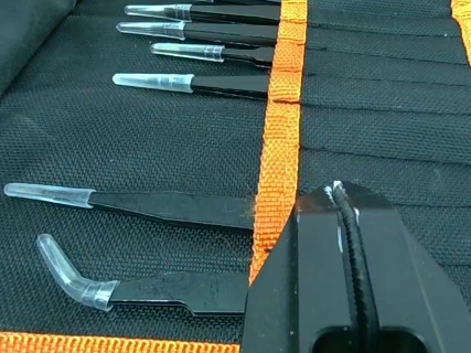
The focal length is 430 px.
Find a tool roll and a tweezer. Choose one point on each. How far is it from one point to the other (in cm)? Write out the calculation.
Tool roll: at (378, 103), depth ≈ 13.2 cm
Tweezer: at (222, 33), depth ≈ 15.6 cm
Difference across the image ≈ 5.9 cm
Depth difference = 15.6 − 13.2 = 2.4 cm
Total distance = √(difference across the image² + depth difference²) = √(5.9² + 2.4²) = 6.4 cm
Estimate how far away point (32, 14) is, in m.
0.149
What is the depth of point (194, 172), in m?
0.119
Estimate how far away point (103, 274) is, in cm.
9.9
